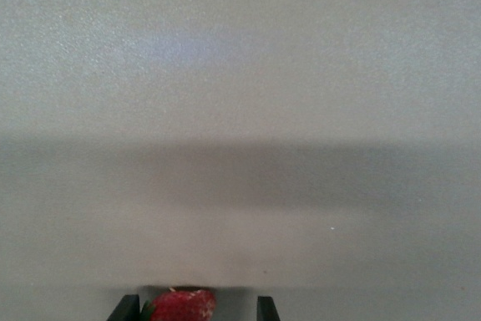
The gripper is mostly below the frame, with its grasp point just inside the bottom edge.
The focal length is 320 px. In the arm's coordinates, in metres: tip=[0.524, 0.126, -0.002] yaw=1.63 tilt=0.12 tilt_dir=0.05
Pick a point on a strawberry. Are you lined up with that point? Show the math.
Strawberry: pixel (174, 320)
Going straight down, the gripper lands at: (200, 312)
Error right in the picture ≈ -0.011 m
Error up in the picture ≈ 0.009 m, after correcting for the viewing angle (in raw pixels, the point is below the landing spot)
Picture right, in the arm's axes = (cos(yaw), sin(yaw)) = (cos(1.63), sin(1.63)) = (-0.059, 0.998)
Picture up, in the arm's axes = (-sin(yaw), cos(yaw)) = (-0.998, -0.059)
Move = error right × picture right + error up × picture up = -0.011 × (-0.059, 0.998) + 0.009 × (-0.998, -0.059) = (-0.008, -0.012) m
New position = tip + move = (0.524, 0.126) + (-0.008, -0.012) = (0.516, 0.114) m
Length of the move = √((-0.008)² + (-0.012)²) = 0.014 m
Lined up (within 0.02 m)? 0.014 < 0.02, so yes
